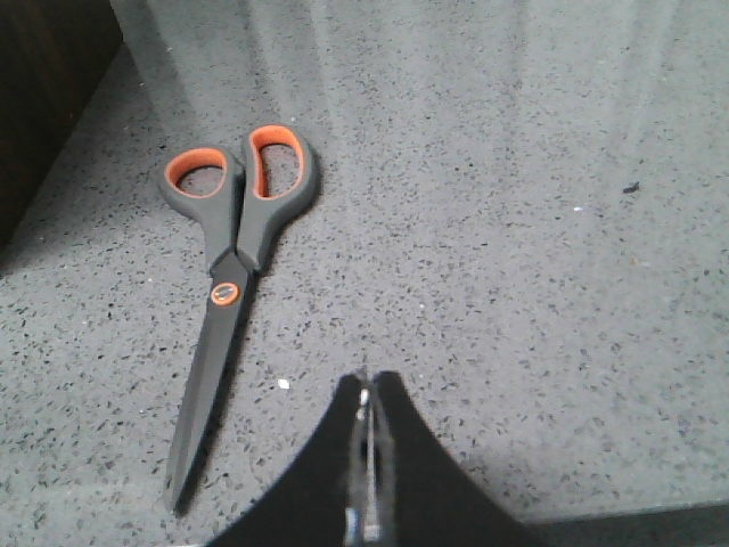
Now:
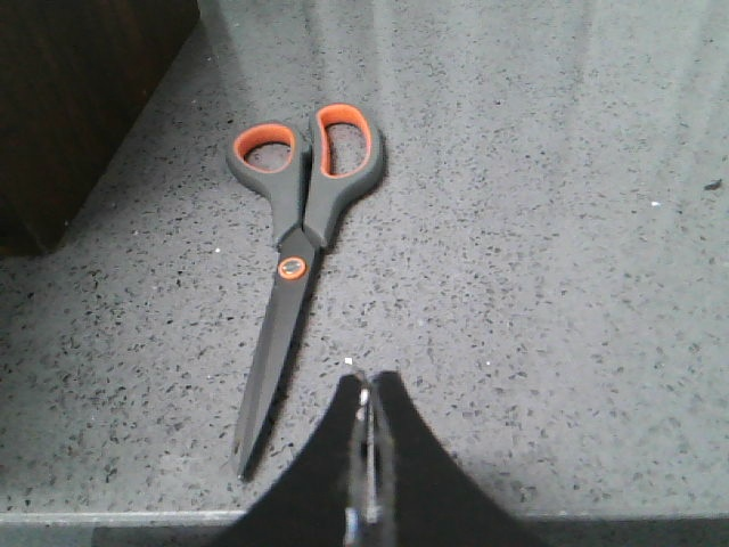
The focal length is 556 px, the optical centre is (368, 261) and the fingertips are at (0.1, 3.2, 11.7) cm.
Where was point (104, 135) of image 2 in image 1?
[31, 163]
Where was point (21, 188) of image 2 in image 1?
out of view
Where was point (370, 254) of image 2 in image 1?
[305, 274]
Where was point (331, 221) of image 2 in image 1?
[264, 243]
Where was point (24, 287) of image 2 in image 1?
out of view
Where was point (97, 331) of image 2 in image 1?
[25, 371]
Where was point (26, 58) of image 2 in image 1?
out of view
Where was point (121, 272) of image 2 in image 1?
[49, 309]
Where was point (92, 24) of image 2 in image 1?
[12, 53]
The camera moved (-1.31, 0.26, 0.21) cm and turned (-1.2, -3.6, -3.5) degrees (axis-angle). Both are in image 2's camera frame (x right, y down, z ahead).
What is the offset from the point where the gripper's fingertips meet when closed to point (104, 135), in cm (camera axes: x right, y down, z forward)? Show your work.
Same point in image 1: (31, 163)
Lens distortion: small
Without the rotation = (31, 163) rotated by (1.2, 3.6, 3.5) degrees = (82, 136)
Disparity in x = 82 - 104 = -22 px
Pixels from centre = 82 - 368 = -286 px
Depth = (focal length * move right - pixels from centre * move ahead) / disparity = (556 * (-1.31) - (-286) * 0.21) / (-22) = (-728.36 - (-60.06)) / (-22) = -668.3 / (-22) = 30.4 cm
Right of the camera: about -14.3 cm
Down from the camera: about -6.8 cm
From the fingertips = (right, down, depth) - fingertips = (-14.3, -6.8, 30.4) - (0.1, 3.2, 11.7) = (-14.4, -10.0, 18.7) cm
Between the fingers? no
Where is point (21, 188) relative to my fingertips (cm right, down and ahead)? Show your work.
Same point in image 1: out of view, so can't triangulate
Depth by eye: about 23.6 cm
Right of the camera = (x - centre x) * depth / focal length = (21 - 368) * 23.6 / 556 = -14.7 cm
Down from the camera = (y - centre y) * depth / focal length = (188 - 261) * 23.6 / 556 = -3.1 cm
From the fingertips = (right, down, depth) - fingertips = (-14.7, -3.1, 23.6) - (0.1, 3.2, 11.7) = (-14.8, -6.3, 11.9) cm
Between the fingers? no
